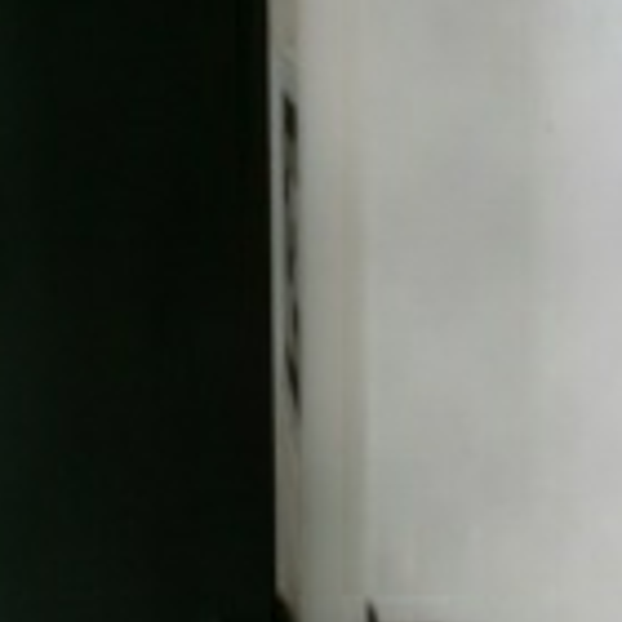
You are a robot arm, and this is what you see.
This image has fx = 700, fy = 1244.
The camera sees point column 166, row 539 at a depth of 4.7 in.
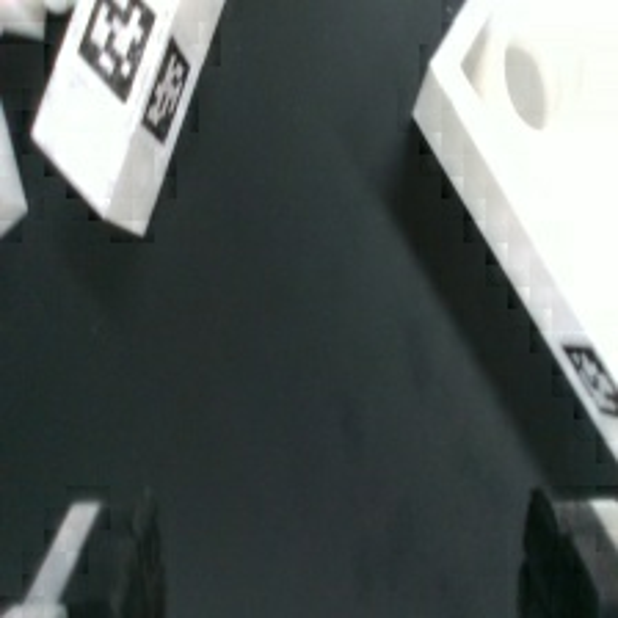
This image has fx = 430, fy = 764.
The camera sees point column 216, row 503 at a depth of 6.7 in.
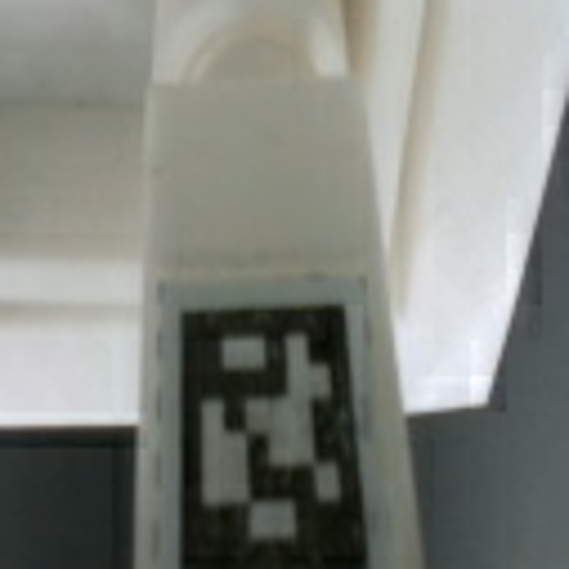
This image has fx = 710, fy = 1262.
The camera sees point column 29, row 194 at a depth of 5.4 in.
